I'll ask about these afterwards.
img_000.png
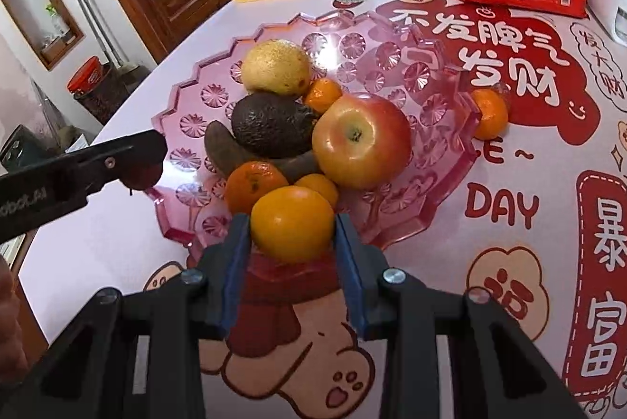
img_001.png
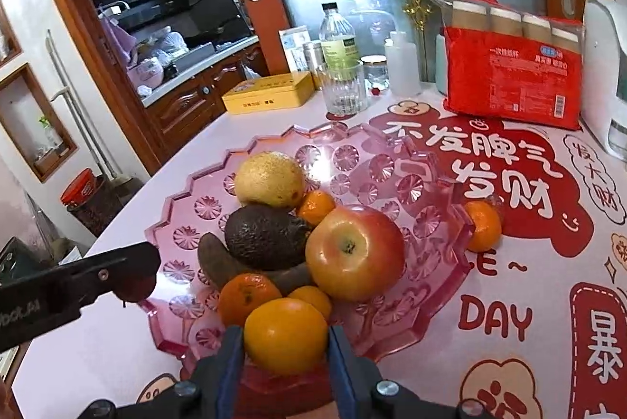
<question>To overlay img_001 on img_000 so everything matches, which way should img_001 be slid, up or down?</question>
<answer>up</answer>
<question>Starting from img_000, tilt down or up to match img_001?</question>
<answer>up</answer>
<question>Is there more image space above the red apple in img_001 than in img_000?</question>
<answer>yes</answer>
